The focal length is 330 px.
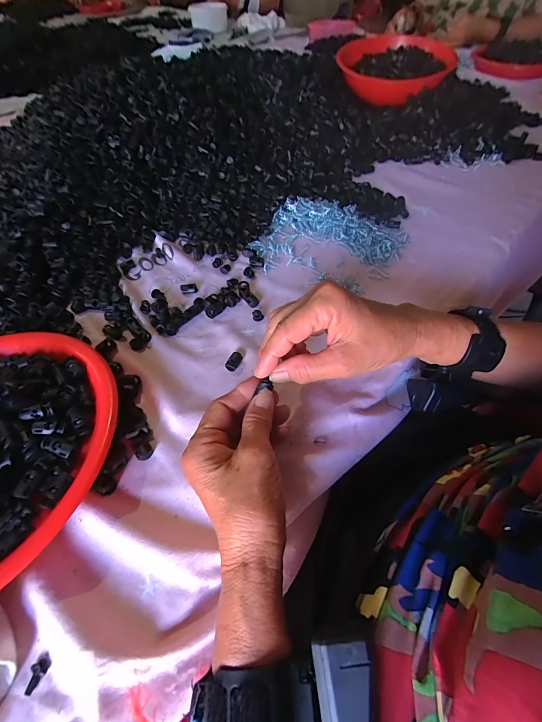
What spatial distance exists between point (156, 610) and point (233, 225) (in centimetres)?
45.5

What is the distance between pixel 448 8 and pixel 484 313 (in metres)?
1.34

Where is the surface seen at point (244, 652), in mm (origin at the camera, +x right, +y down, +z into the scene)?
(-14, 154, 173)

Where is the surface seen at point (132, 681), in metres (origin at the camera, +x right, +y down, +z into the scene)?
(-0.087, 0.203, 0.207)

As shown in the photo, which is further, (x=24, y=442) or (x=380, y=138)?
(x=380, y=138)

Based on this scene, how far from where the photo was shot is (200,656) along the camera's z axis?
0.762 feet

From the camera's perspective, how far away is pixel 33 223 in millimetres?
428

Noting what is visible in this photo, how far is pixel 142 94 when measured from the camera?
0.51 metres

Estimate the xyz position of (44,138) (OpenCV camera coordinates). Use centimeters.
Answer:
(-33.0, -32.5, 47.8)

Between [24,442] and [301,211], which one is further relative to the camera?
[301,211]

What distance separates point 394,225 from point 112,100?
46.1 cm

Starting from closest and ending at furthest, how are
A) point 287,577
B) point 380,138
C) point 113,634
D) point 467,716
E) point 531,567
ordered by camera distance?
point 467,716, point 531,567, point 113,634, point 287,577, point 380,138

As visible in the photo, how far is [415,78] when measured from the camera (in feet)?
2.03

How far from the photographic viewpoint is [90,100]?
493mm

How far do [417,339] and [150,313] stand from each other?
0.30 meters

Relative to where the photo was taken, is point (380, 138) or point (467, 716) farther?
point (380, 138)

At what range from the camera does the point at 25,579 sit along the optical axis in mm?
233

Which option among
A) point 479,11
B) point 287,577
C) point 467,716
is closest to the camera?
point 467,716

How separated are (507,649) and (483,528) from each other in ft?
0.24

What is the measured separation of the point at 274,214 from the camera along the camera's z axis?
50.0 cm

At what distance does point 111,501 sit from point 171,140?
509mm

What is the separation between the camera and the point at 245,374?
0.35m

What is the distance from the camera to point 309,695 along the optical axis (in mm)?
172
